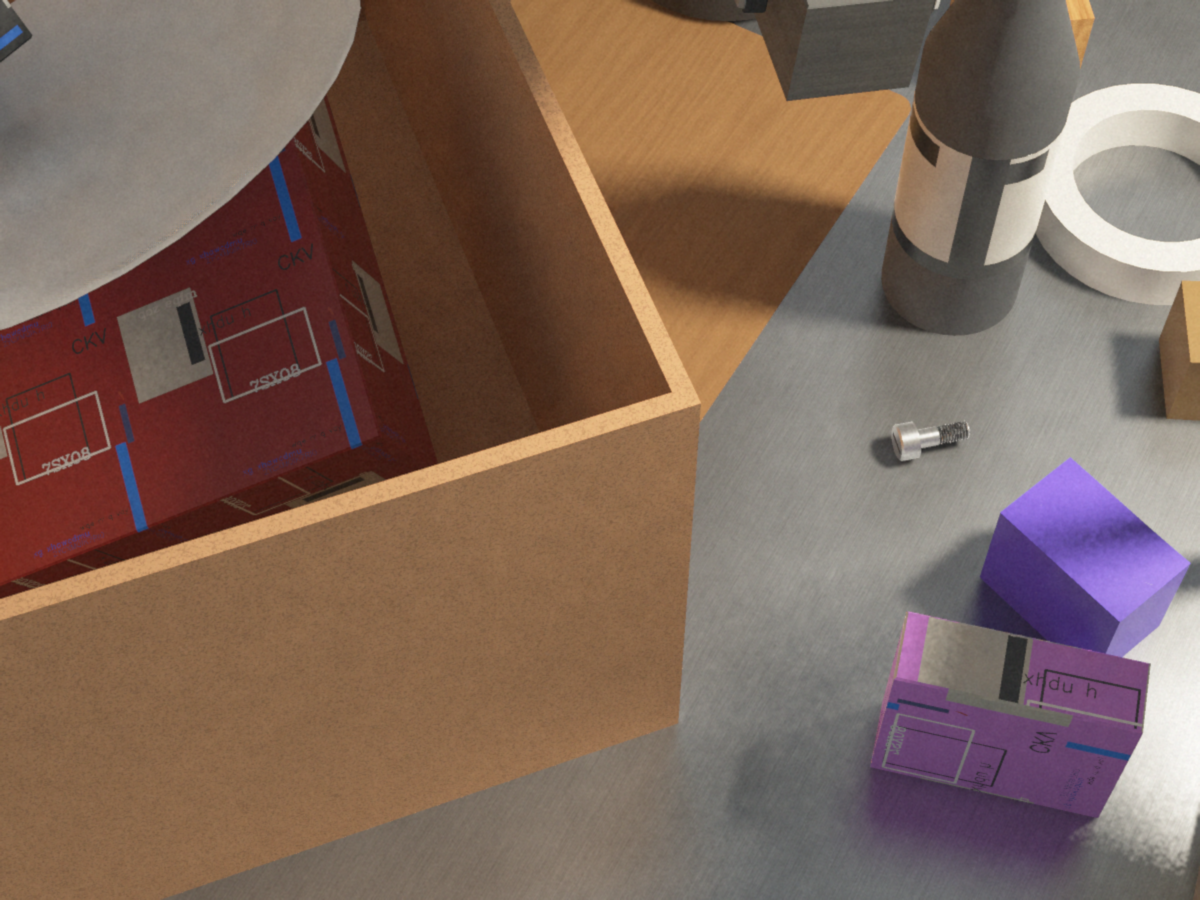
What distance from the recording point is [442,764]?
732 millimetres

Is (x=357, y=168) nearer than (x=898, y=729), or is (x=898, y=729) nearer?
(x=898, y=729)

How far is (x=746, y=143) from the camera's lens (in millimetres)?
934

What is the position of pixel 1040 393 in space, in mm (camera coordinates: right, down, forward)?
(187, -24, 859)

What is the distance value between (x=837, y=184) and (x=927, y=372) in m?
0.108

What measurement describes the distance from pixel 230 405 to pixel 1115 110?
1.422ft

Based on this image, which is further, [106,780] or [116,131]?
[116,131]

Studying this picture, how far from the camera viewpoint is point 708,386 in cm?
86.1

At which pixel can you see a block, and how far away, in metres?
(1082, 564), 0.757 metres

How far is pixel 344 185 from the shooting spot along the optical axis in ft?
2.581

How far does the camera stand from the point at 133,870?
71.2 centimetres

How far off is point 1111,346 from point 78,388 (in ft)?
1.416

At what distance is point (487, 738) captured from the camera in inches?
28.63

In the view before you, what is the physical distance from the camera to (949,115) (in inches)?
30.29

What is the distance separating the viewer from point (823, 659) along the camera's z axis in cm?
79.2

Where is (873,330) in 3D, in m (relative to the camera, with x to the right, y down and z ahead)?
(0.118, -0.052, 0.877)

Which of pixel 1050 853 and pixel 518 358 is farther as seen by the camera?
pixel 518 358
